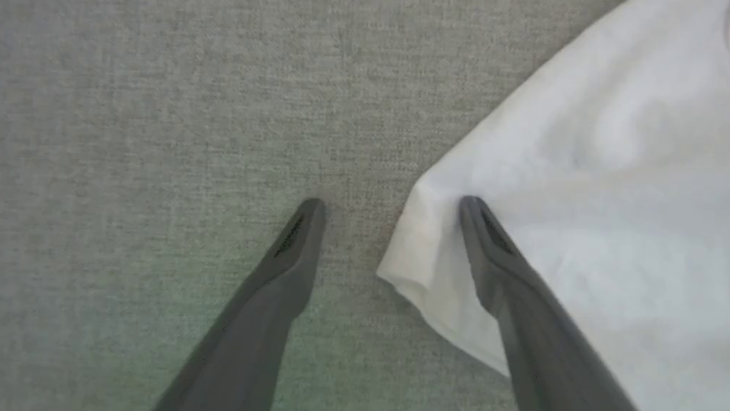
1. Depth to the spot at pixel [184, 71], please. Report lengths in mm.
~96 mm
2. What distance separates the spot at pixel [104, 356] from the camera (mm)?
~100 mm
3. What's the z-distance of the spot at pixel [706, 130] from the camera (mm)?
~88 mm
4. Distance of the spot at pixel [267, 33] from the lens (mm)?
~95 mm
5. Find the real distance, not the image one, between the spot at pixel [267, 33] and the spot at pixel [706, 130]. Report lengths in mm.
~124 mm
